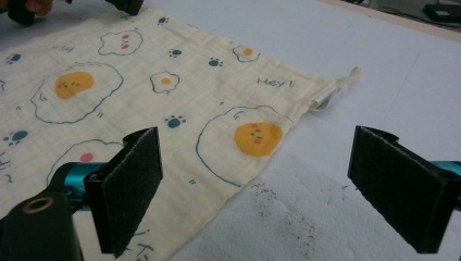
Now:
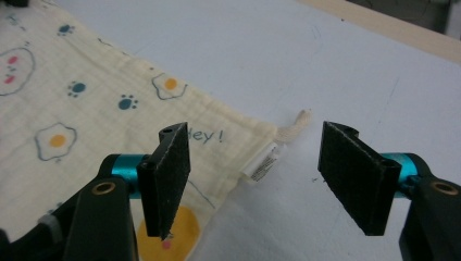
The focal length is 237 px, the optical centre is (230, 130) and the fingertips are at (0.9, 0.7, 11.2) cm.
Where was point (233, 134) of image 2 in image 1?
[301, 82]
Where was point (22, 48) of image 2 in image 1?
[132, 31]
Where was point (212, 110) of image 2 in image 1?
[282, 69]
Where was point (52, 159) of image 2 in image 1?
[164, 92]
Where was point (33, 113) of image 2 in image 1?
[145, 65]
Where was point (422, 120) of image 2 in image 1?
[440, 79]
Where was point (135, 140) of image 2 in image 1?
[224, 84]
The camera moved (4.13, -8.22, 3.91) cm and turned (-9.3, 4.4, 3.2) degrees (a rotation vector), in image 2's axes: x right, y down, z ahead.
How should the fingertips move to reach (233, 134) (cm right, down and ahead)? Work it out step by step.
In image 1: (301, 82)
Lens distortion: small
With the camera's turn undone = (301, 82) rotated by (9.3, -4.4, -3.2) degrees = (281, 38)
Disparity in y = 38 - 134 = -96 px
Pixels from centre = 38 - 130 = -92 px
Depth = (focal length * move down - pixels from centre * move ahead) / disparity = (237 * (-8.22) - (-92) * 3.91) / (-96) = (-1948.14 - (-359.72)) / (-96) = -1588.42 / (-96) = 16.5 cm
Right of the camera = (x - centre x) * depth / focal length = (233 - 230) * 16.5 / 237 = 0.2 cm
Down from the camera = (y - centre y) * depth / focal length = (134 - 130) * 16.5 / 237 = 0.3 cm
From the fingertips = (right, down, depth) - fingertips = (0.2, 0.3, 16.5) - (0.9, 0.7, 11.2) = (-0.7, -0.4, 5.3) cm
Between the fingers? no
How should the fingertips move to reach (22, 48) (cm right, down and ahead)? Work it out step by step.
In image 1: (132, 31)
Lens distortion: small
With the camera's turn undone = (132, 31) rotated by (9.3, -4.4, -3.2) degrees = (93, -16)
Disparity in x = 93 - 22 = 71 px
Pixels from centre = 93 - 230 = -137 px
Depth = (focal length * move right - pixels from centre * move ahead) / disparity = (237 * 4.13 - (-137) * 3.91) / 71 = (978.81 - (-535.67)) / 71 = 1514.48 / 71 = 21.3 cm
Right of the camera ~ -18.9 cm
Down from the camera ~ -7.5 cm
From the fingertips = (right, down, depth) - fingertips = (-18.9, -7.5, 21.3) - (0.9, 0.7, 11.2) = (-19.8, -8.2, 10.1) cm
Between the fingers? no
